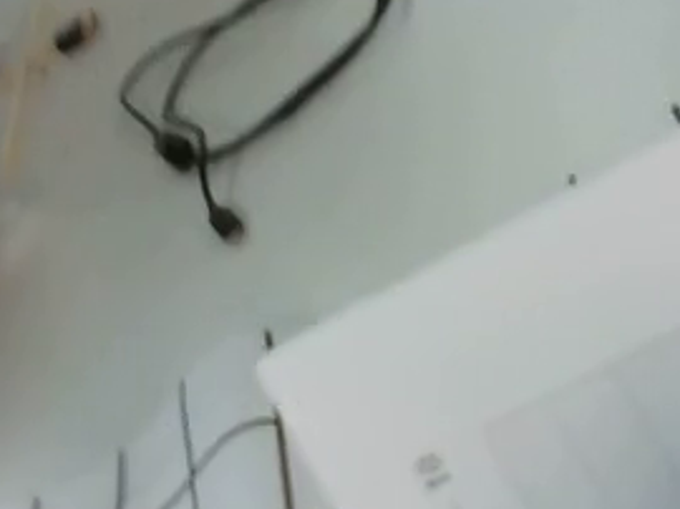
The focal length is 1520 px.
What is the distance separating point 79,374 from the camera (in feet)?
2.24

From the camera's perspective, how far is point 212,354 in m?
0.61

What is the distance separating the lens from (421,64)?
684 millimetres

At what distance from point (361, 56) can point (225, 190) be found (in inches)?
3.54

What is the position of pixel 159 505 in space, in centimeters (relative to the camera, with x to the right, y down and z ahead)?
(-6.7, 9.4, 56.4)

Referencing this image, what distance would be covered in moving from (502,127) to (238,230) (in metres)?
0.14

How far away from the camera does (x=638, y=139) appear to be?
546 mm

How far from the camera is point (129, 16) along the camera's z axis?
38.19 inches

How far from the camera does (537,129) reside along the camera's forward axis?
58.9 centimetres

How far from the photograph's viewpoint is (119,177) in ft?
2.65

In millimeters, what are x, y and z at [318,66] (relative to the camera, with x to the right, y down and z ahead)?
(-10, -91, 747)

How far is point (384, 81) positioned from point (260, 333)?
0.505 ft

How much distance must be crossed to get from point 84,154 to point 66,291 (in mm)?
130

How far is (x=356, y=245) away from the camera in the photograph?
61.3cm

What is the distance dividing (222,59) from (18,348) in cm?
19.7

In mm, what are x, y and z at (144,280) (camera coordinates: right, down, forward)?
(-90, 12, 705)

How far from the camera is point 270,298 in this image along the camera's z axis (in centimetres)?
62.5

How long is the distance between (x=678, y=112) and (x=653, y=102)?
1.8cm
